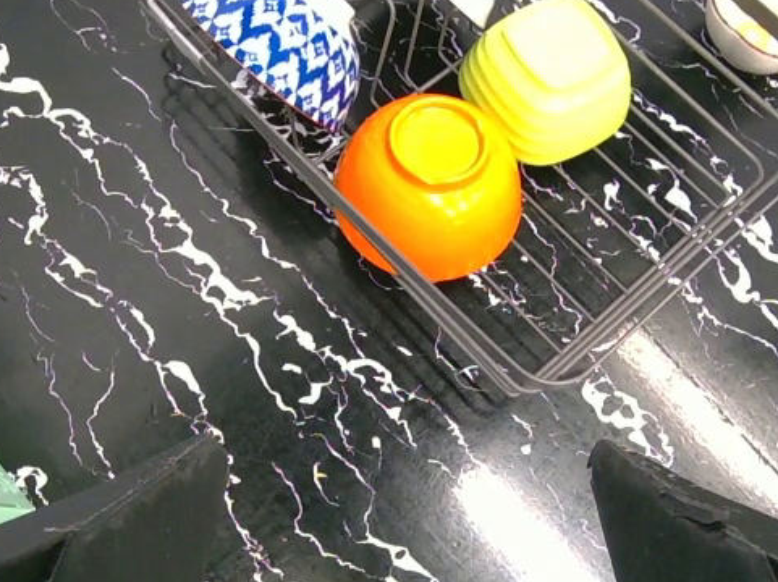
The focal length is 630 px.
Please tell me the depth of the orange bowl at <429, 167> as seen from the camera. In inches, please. 13.3 inches.
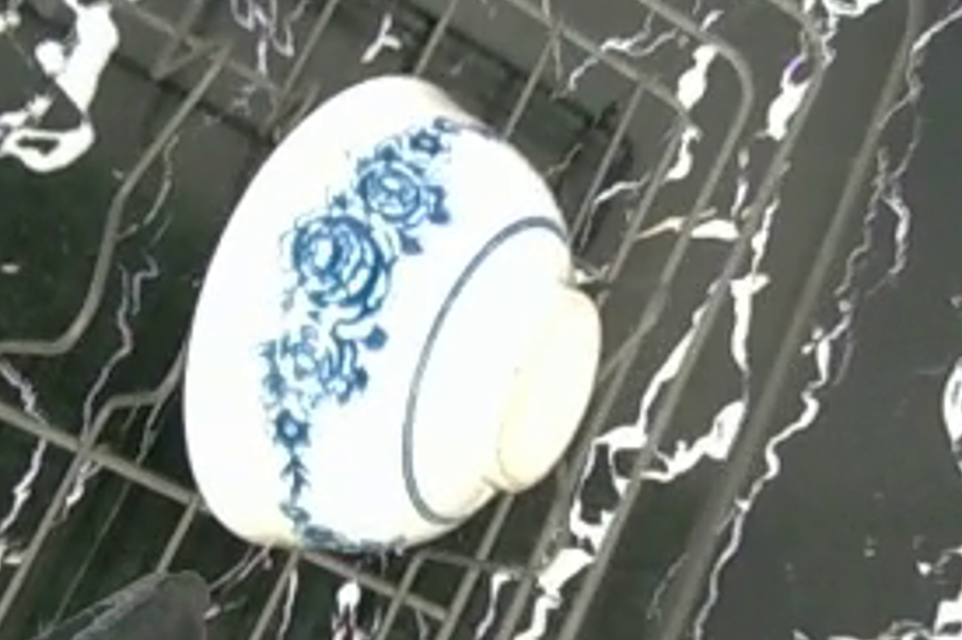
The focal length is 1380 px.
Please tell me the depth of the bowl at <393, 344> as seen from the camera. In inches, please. 11.3 inches.
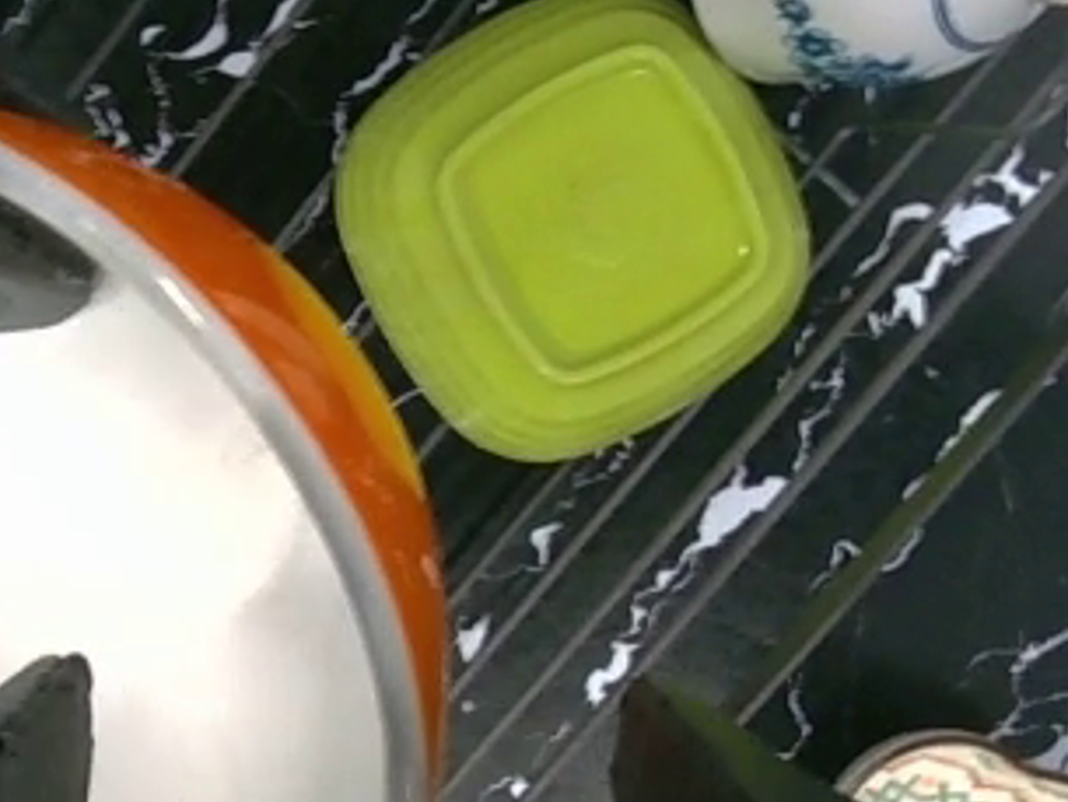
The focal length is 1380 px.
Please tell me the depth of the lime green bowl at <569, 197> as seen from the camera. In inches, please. 11.4 inches.
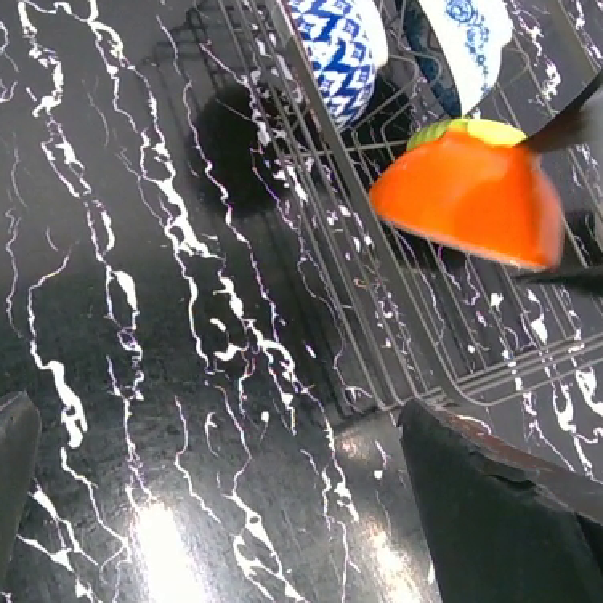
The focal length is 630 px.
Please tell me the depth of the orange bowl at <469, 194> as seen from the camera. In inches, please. 12.7 inches.
